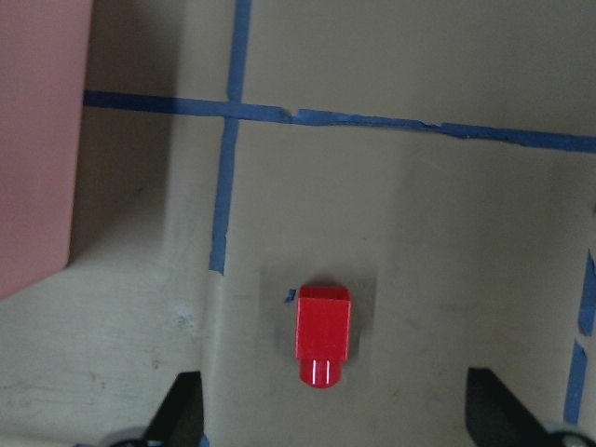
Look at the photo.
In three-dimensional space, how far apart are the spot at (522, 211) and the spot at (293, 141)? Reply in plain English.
My estimate is 15.1 cm.
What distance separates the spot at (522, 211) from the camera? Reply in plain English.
27.3 cm or so.
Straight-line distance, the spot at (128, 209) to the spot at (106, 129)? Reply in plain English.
Approximately 5.4 cm.
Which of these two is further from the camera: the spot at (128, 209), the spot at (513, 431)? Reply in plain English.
The spot at (128, 209) is further away.
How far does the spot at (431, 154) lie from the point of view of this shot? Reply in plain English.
It's roughly 27.3 cm from the lens.
